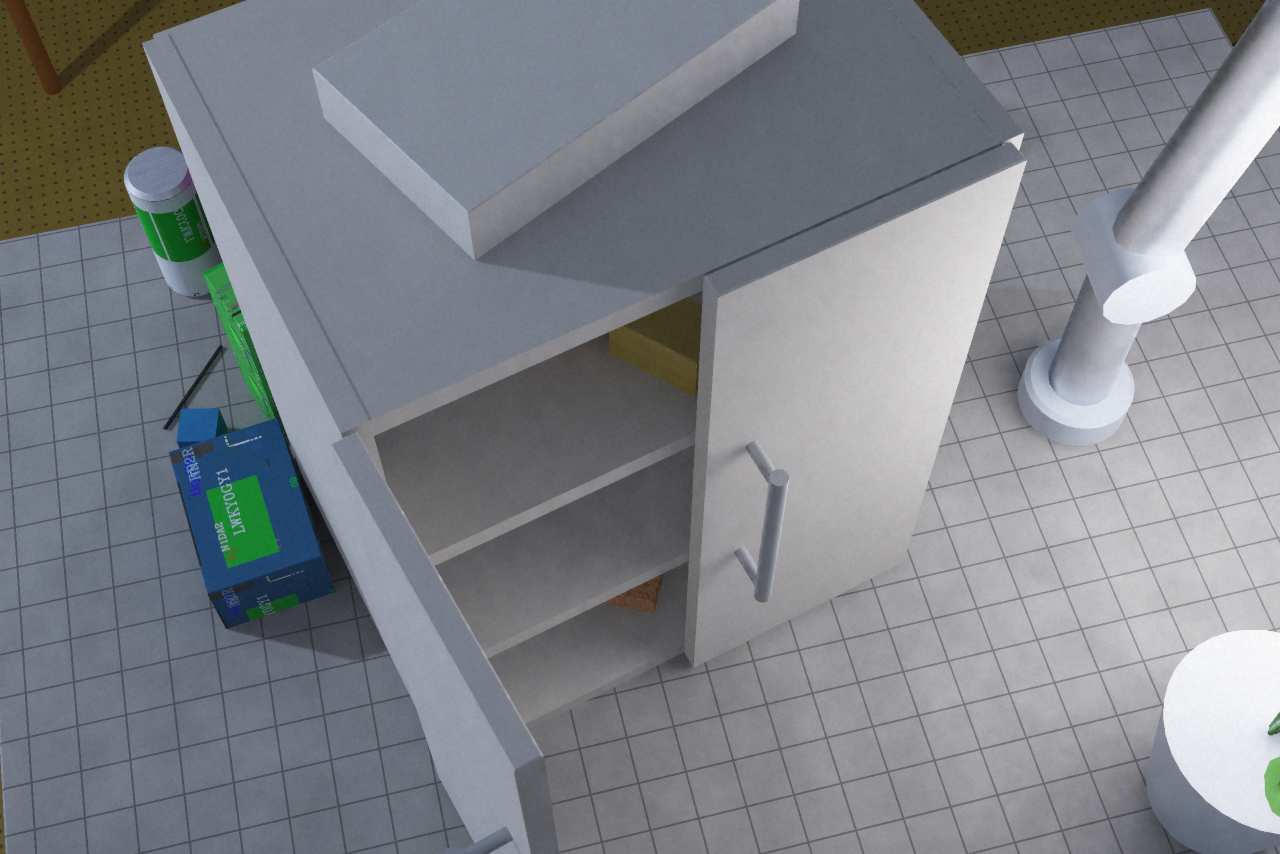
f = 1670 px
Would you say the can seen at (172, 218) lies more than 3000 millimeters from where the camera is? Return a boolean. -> False
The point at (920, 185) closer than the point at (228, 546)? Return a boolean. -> True
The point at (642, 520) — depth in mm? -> 1076
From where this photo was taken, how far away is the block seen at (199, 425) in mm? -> 1272
